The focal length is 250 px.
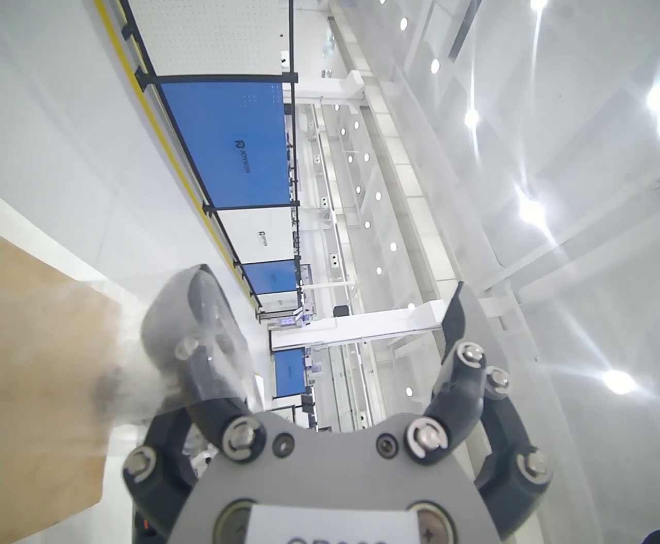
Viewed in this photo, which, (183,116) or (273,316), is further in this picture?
(273,316)

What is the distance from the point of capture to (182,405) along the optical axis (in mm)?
73

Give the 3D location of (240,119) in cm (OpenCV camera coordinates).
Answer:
(-84.6, -134.2, 210.8)

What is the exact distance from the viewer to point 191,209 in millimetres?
2574

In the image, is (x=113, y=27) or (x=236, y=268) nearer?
(x=113, y=27)

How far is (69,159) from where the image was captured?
43.69 inches

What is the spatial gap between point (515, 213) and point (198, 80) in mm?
5048

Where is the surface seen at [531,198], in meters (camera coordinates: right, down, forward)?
(3.328, -1.258, 4.074)

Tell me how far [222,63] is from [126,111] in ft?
2.460

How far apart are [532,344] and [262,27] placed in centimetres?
560.8

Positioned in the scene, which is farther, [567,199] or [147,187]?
[567,199]

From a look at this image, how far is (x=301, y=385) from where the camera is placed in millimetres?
6053

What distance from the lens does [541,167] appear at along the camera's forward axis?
3.832 m

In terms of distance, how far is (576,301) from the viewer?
346.1 centimetres

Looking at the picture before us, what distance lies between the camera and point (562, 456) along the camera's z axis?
376.3 centimetres

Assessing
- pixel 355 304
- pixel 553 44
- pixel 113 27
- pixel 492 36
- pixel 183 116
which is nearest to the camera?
pixel 113 27

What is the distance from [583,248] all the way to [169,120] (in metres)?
5.334

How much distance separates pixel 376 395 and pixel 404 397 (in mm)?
863

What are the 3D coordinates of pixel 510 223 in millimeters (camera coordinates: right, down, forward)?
(3246, -903, 4517)

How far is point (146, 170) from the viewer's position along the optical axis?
1791 millimetres

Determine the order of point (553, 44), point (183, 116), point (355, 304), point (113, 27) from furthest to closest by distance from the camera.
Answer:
point (355, 304), point (553, 44), point (183, 116), point (113, 27)

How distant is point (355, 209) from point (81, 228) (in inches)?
310.42

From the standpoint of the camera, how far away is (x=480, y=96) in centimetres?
473.0
